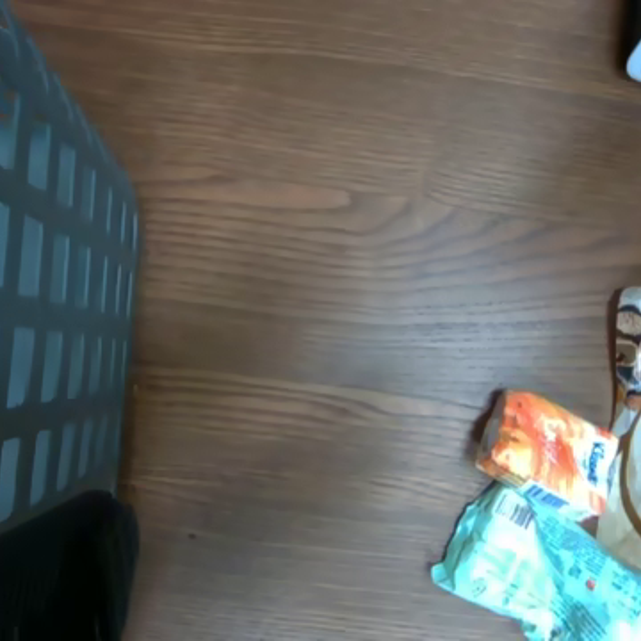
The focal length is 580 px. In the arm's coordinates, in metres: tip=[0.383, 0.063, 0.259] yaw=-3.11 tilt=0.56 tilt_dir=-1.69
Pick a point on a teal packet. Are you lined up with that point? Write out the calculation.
Teal packet: at (527, 567)
Going straight down, the gripper lands at: (360, 416)
Error right in the picture: about 0.098 m
Error up in the picture: about -0.084 m
Picture right, in the arm's axes = (cos(yaw), sin(yaw)) = (cos(-3.11), sin(-3.11)) = (-1.000, -0.032)
Picture up, in the arm's axes = (-sin(yaw), cos(yaw)) = (0.032, -1.000)
Move = error right * picture right + error up * picture up = 0.098 * (-1.000, -0.032) + (-0.084) * (0.032, -1.000) = (-0.101, 0.081) m
New position = tip + move = (0.383, 0.063) + (-0.101, 0.081) = (0.282, 0.144) m
Distance to move = sqrt((-0.101)^2 + 0.081^2) = 0.129 m
Lined up (within 0.02 m)? 0.129 >= 0.02, so no
